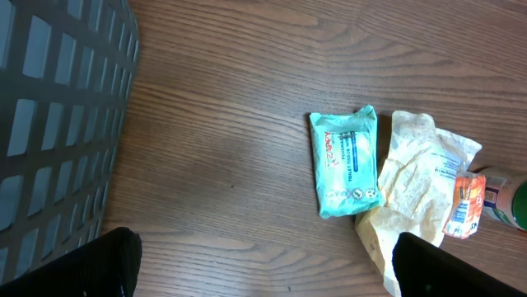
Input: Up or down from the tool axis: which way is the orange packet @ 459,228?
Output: down
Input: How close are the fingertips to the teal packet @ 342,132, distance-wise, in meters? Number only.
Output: 0.23
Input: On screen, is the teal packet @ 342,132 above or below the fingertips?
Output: above
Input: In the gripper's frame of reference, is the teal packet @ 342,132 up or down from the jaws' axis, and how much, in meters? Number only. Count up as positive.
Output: -0.04
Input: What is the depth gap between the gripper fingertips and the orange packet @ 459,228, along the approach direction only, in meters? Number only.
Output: 0.17
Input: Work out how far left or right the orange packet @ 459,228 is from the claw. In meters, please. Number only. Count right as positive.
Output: 0.23
